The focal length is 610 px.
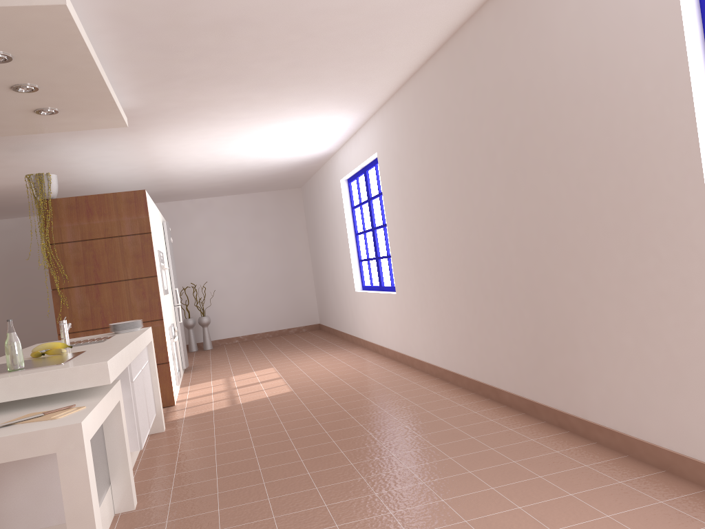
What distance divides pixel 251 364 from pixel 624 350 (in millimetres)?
5464

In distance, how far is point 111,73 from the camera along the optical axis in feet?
12.9

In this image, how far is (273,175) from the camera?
897 cm

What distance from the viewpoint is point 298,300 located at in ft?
34.9

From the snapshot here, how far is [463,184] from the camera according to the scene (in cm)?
425

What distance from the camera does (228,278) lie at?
1037cm

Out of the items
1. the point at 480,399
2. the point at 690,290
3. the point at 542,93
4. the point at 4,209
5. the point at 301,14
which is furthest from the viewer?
the point at 4,209

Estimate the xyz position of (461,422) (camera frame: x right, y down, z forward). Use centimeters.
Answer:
(68, 98, 380)

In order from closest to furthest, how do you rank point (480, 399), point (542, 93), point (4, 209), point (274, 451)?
point (542, 93) → point (274, 451) → point (480, 399) → point (4, 209)

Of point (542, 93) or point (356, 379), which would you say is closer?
point (542, 93)

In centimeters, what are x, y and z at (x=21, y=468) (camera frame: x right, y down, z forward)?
(-139, 85, 256)

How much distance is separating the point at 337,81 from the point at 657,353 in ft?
10.4

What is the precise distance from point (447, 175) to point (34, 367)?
298 centimetres

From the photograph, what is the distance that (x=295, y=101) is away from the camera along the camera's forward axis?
17.0 feet

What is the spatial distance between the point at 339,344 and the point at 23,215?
5.35 metres

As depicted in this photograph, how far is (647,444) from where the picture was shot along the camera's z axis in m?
2.74

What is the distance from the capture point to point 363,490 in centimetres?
289

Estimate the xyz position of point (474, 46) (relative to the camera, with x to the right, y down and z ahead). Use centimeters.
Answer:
(77, -137, 383)

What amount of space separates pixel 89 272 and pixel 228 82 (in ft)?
7.40

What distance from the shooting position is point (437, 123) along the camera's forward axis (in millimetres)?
4557

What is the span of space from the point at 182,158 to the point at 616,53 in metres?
5.21
